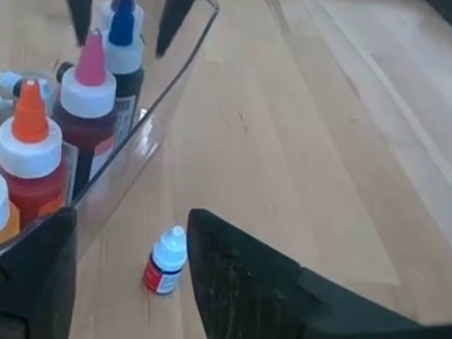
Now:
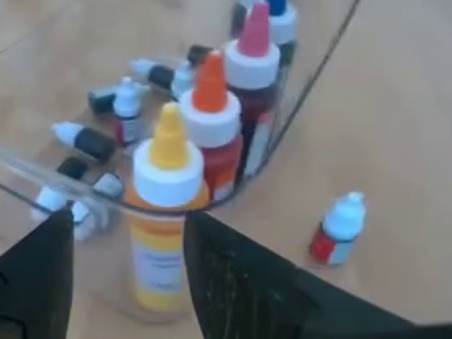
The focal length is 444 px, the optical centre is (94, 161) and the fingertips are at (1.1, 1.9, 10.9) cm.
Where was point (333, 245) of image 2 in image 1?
[160, 276]
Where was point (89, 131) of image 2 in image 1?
out of view
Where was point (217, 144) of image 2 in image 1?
[36, 175]
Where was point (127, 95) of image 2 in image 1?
out of view
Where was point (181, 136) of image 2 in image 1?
out of view
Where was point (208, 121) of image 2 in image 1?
[26, 151]
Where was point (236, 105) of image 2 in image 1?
[58, 135]
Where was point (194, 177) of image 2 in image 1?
out of view
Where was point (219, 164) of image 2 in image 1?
[41, 194]
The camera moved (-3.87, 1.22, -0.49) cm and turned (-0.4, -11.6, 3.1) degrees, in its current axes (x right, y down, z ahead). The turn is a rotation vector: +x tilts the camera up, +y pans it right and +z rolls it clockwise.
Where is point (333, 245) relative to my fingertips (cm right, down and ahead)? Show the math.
In image 1: (160, 276)
Lens distortion: small
Corrected for the turn = (160, 276) rotated by (0.4, 11.6, -3.1) degrees = (262, 272)
Shift in x = 262 - 333 = -71 px
Pixels from centre = 262 - 94 = 168 px
Depth = (focal length * move right - pixels from centre * move ahead) / shift = (444 * (-3.87) - 168 * (-0.49)) / (-71) = (-1718.28 - (-82.32)) / (-71) = -1635.96 / (-71) = 23.0 cm
Right of the camera ~ 12.5 cm
Down from the camera ~ 4.5 cm
Offset = (right, down, depth) - fingertips = (12.5, 4.5, 23.0) - (1.1, 1.9, 10.9) = (11.4, 2.6, 12.1) cm
If I closed now, would that point be between the fingertips? no
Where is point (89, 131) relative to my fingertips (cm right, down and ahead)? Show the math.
In image 1: out of view, so can't triangulate
Depth by eye ~ 30.7 cm
Right of the camera = (x - centre x) * depth / focal length = (89 - 94) * 30.7 / 444 = -0.3 cm
Down from the camera = (y - centre y) * depth / focal length = (131 - 161) * 30.7 / 444 = -2.1 cm
Offset = (right, down, depth) - fingertips = (-0.3, -2.1, 30.7) - (1.1, 1.9, 10.9) = (-1.4, -4.0, 19.8) cm
If I closed now, would that point be between the fingertips? no
